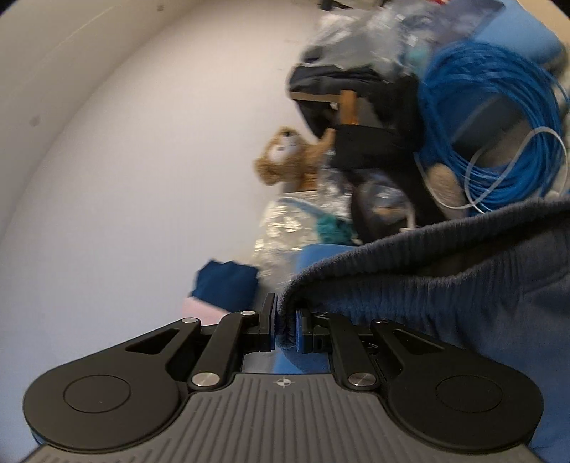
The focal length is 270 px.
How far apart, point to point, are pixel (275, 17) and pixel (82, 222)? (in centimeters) 184
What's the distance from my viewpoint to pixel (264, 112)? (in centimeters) 105
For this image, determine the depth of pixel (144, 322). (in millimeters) 795
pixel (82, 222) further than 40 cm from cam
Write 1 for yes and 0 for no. 1
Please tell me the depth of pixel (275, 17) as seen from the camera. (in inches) 57
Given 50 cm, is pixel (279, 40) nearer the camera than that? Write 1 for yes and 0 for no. 0
